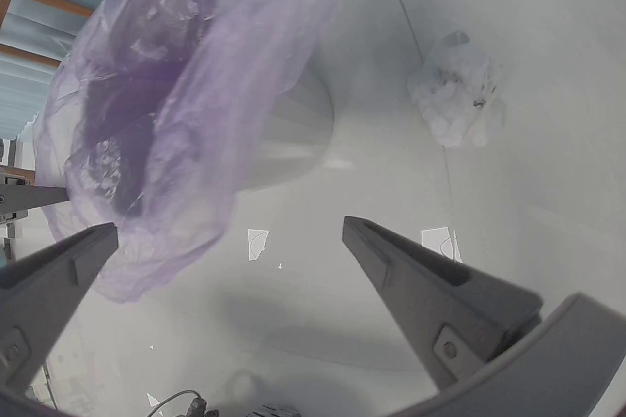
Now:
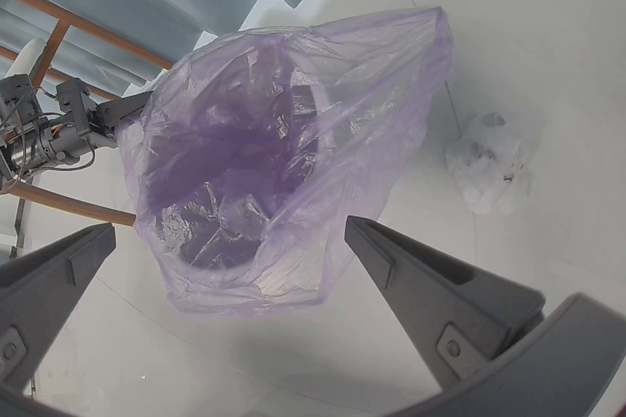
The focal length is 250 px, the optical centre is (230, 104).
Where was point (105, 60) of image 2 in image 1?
[58, 29]
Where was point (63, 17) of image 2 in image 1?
out of view
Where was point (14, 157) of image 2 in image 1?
moved
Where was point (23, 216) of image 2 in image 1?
hidden
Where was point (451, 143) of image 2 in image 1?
[414, 72]
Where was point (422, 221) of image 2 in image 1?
[387, 157]
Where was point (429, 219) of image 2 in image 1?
[394, 154]
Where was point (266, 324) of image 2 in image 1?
[239, 277]
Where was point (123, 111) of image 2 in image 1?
moved
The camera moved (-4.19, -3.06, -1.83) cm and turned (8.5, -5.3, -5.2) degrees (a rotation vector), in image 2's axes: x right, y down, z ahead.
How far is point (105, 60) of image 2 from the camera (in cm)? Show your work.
In image 1: (58, 29)
Lens distortion: too large to triangulate
Depth ≈ 77.2 cm
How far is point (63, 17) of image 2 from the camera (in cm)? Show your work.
In image 1: out of view, so can't triangulate
Depth ≈ 49.0 cm
